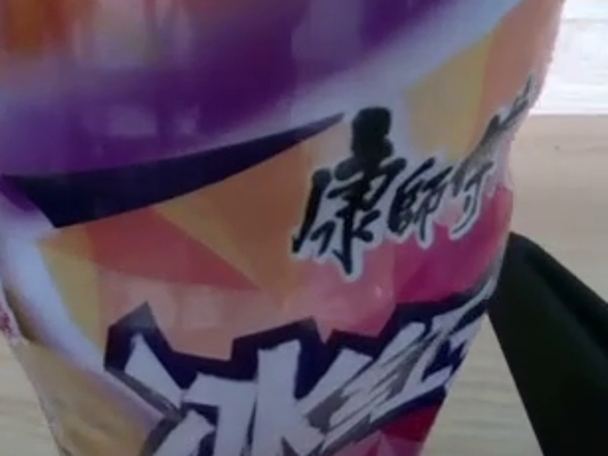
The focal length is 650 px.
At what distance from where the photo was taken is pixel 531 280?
0.370ft

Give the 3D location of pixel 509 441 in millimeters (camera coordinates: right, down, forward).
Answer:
(60, 64, 204)

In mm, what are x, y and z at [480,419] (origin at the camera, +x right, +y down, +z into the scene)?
(53, 59, 209)

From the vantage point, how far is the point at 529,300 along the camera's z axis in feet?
0.367

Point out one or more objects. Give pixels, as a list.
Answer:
- tea bottle (238, 375)

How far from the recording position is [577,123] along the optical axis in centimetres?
40.0

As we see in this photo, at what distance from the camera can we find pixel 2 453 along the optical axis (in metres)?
0.185

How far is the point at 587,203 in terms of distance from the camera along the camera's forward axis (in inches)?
12.65

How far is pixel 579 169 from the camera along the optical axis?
35.0 centimetres

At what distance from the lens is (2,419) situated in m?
0.195

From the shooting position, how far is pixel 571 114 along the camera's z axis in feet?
1.360
